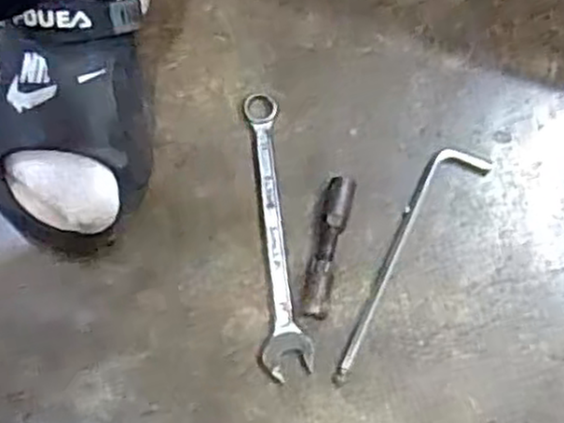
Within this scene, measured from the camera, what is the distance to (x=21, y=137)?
0.522 metres

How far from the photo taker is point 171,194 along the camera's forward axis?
549mm

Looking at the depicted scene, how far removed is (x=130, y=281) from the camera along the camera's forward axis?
52.8 centimetres

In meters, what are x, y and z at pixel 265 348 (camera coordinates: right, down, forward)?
(-0.011, 0.094, 0.509)

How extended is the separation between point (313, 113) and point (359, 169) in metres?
0.057

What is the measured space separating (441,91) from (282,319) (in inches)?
8.71

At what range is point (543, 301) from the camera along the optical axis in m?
0.525

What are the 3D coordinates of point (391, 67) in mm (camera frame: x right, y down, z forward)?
(87, -114, 588)

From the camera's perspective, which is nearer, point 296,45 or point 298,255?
point 298,255

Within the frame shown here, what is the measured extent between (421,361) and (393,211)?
111 mm

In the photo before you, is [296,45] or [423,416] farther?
[296,45]

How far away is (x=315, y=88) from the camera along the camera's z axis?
0.579 metres

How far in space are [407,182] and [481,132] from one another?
0.073 meters

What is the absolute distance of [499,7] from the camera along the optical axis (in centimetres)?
61.2

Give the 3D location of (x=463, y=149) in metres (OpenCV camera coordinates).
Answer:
(0.139, -0.047, 0.564)

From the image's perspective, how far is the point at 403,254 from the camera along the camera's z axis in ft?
1.752

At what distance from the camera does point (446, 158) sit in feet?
1.839

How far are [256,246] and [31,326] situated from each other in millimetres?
165

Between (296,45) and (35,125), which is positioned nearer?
(35,125)

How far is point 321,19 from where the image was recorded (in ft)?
1.962

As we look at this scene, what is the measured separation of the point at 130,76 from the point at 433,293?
0.859 feet
